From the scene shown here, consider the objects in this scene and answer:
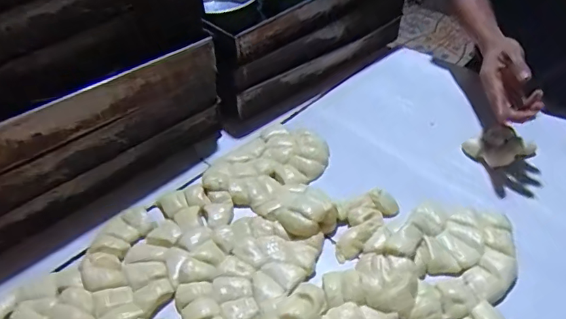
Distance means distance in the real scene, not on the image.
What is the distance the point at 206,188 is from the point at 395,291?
290 mm

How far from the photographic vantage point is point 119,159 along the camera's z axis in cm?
66.5

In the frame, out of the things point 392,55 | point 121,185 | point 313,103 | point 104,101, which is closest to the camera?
point 104,101

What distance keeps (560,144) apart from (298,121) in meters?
0.413

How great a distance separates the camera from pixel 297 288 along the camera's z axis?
0.530 m

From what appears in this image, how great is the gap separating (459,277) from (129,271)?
1.292 feet

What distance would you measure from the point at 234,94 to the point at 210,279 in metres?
0.328

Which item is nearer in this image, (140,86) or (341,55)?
(140,86)

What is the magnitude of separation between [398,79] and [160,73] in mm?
435

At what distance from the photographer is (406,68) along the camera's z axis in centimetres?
89.3

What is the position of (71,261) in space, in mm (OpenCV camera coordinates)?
(-264, 128, 587)

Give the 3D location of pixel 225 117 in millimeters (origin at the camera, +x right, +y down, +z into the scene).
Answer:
(-95, -70, 780)

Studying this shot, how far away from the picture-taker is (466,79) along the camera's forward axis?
0.883m

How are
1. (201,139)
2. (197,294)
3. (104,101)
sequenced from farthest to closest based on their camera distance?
(201,139) > (104,101) > (197,294)

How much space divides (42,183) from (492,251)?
22.04 inches

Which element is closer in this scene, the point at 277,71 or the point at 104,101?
the point at 104,101

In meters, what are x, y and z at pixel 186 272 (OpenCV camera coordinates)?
(-0.115, 0.135, 0.561)

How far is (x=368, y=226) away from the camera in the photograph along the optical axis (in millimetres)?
604

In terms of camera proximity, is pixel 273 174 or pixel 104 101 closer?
pixel 104 101

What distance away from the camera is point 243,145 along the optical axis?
74.6 cm

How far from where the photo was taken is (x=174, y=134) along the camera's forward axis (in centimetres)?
71.8

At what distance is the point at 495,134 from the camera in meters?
0.728

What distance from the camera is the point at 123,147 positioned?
65.9 centimetres
